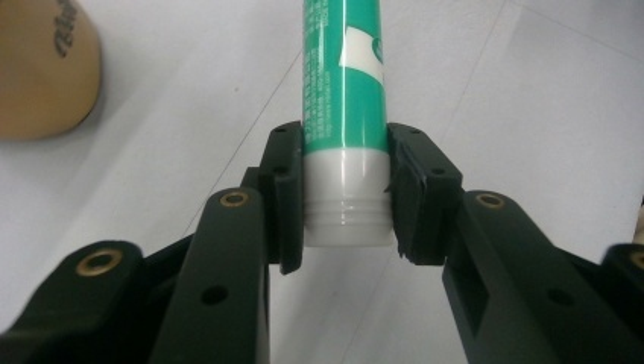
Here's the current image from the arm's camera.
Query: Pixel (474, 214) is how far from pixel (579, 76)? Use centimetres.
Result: My estimate is 18.9 cm.
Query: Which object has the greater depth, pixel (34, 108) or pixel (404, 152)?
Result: The farther one is pixel (34, 108).
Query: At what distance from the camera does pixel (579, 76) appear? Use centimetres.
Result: Roughly 19.1 cm from the viewpoint.
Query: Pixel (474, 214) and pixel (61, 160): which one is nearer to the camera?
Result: The nearer one is pixel (474, 214).
